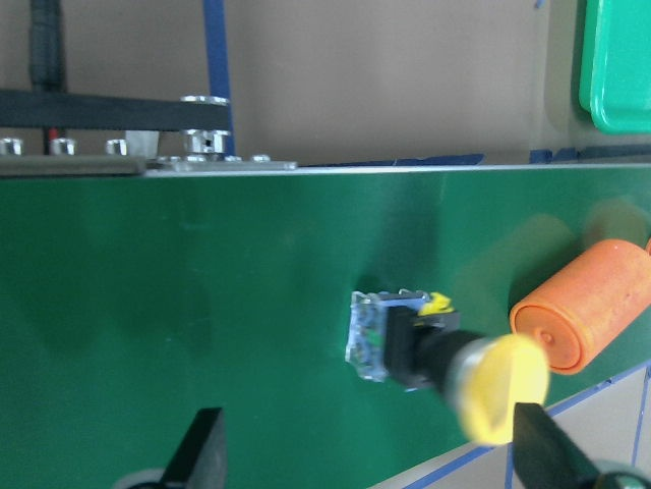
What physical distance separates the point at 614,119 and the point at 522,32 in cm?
11.1

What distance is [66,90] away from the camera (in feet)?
0.63

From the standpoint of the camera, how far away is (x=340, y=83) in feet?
0.85

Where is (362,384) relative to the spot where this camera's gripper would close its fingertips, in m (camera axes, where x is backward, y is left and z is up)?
(-0.051, -0.003, -0.004)

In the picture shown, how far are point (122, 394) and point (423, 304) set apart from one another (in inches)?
4.83

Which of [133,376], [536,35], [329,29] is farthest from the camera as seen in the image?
[536,35]

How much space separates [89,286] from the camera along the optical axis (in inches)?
5.68

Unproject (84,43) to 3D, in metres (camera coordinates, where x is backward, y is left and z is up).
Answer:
(-0.192, 0.100, 0.083)

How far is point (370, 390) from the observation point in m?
0.21

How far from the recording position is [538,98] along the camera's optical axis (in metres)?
0.35

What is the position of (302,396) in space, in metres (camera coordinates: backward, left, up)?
(-0.195, 0.011, -0.062)

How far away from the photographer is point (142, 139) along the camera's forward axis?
0.571ft

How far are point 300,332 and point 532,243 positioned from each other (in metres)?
0.15

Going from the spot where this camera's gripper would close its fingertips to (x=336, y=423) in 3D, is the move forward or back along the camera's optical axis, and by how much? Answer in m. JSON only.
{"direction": "forward", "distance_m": 0.046}

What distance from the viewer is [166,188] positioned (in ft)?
0.49

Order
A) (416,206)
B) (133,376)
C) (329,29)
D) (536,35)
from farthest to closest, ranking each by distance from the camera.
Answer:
(536,35) > (329,29) > (416,206) > (133,376)

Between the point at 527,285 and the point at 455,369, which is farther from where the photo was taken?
the point at 527,285

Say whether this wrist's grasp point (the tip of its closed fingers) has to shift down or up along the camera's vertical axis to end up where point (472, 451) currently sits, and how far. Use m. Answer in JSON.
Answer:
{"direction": "down", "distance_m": 0.111}

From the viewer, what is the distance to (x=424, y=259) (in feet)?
0.71

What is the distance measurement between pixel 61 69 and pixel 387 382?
19.1 cm

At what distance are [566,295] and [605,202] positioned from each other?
7.9cm

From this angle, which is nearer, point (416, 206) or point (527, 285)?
point (416, 206)

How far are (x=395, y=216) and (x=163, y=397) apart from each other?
115 mm

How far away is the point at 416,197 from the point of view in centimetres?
20.8

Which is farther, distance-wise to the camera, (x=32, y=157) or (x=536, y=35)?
(x=536, y=35)

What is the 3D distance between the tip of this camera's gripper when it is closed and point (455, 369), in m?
0.04

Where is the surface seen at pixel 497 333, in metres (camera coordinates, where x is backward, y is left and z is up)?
(-0.258, -0.093, -0.048)
